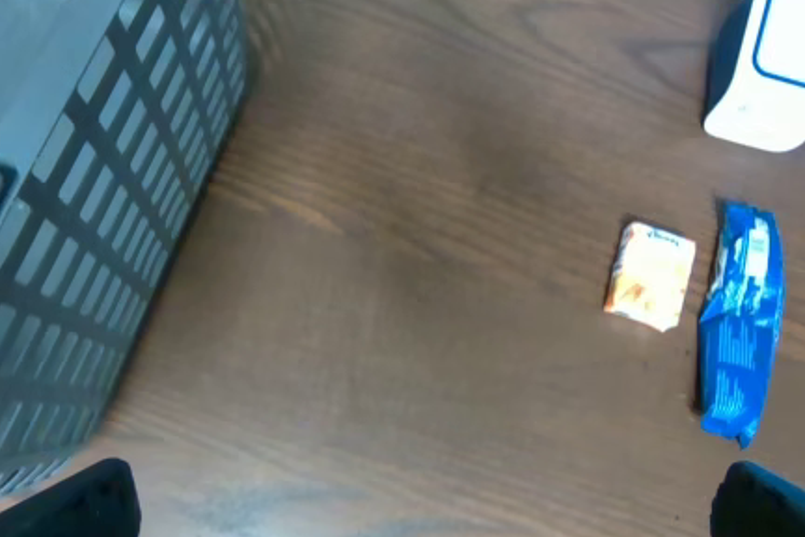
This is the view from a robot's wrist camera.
What would you say the width of the blue packet is (m)? -> ~0.059m
What would a ruler say the blue packet is, lengthwise (m)? -> ~0.185m
need distance the white barcode scanner at (783, 43) to the blue packet at (746, 295)
In m, please. -> ~0.206m
How far from the camera would you say the white barcode scanner is (m)? -> ~0.482m
